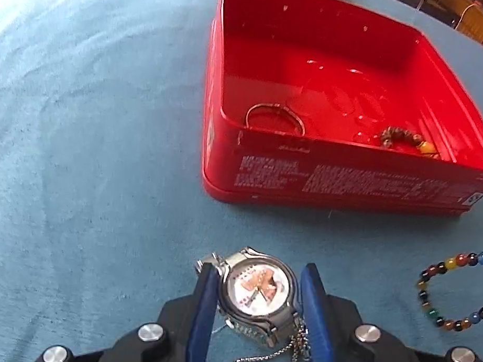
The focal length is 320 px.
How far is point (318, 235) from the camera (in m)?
0.215
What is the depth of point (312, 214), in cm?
22.2
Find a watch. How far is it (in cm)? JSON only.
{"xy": [256, 283], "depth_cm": 12.0}
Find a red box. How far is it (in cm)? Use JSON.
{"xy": [352, 70], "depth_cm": 34.3}
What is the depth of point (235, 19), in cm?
30.9
